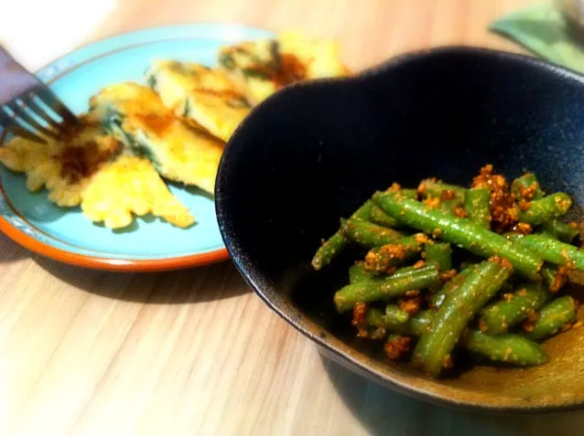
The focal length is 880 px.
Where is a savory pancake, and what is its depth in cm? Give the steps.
Pixel: (157, 134)
Edge pixels: (99, 92), (215, 175)
Size in pixels = √((215 − 99)² + (175 − 92)²) = 143 px
Real size ≈ 6.8 cm
Distance from the camera = focal length × real size ÷ size in pixels = 880 × 6.8 ÷ 143 = 41.8 cm
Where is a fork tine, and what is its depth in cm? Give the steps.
Pixel: (29, 118)
Edge pixels: (10, 103), (56, 136)
Size in pixels = √((56 − 10)² + (136 − 103)²) = 57 px
Real size ≈ 2.7 cm
Distance from the camera = focal length × real size ÷ size in pixels = 880 × 2.7 ÷ 57 = 41.7 cm
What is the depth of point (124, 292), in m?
0.379
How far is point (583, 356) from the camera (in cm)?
31.0
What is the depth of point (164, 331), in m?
0.366
